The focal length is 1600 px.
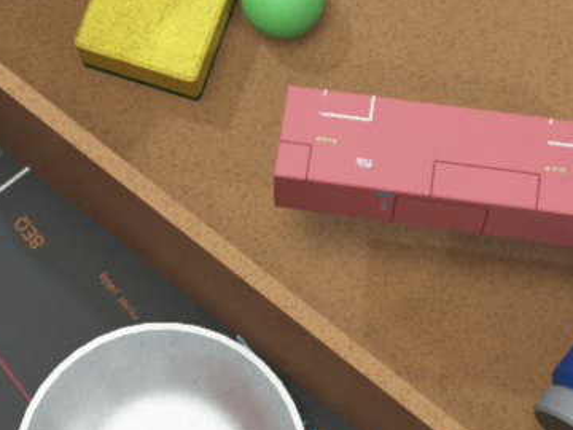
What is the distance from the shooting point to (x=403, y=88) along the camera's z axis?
83.4 cm

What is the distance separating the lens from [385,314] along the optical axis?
804mm

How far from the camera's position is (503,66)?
0.84 metres

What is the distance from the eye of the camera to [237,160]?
2.713ft

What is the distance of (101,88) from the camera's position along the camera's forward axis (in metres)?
0.84
